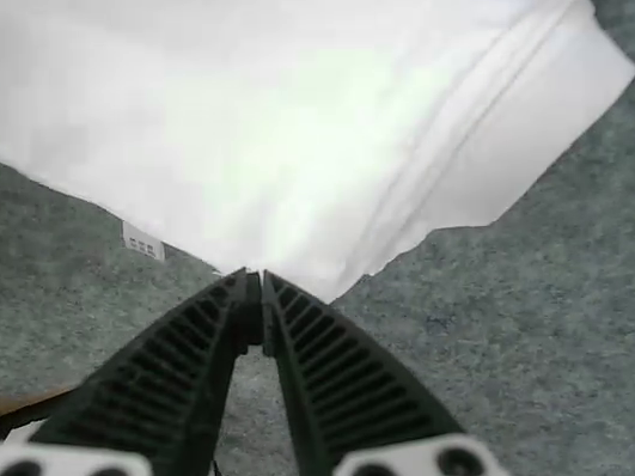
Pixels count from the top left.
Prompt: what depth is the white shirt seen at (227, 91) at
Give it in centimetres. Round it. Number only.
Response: 16

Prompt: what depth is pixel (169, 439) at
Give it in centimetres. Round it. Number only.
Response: 8

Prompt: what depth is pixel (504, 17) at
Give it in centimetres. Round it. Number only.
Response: 14

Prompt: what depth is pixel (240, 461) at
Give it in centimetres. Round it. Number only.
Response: 26

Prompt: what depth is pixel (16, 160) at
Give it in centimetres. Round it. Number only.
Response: 17

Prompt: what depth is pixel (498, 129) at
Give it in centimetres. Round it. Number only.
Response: 16

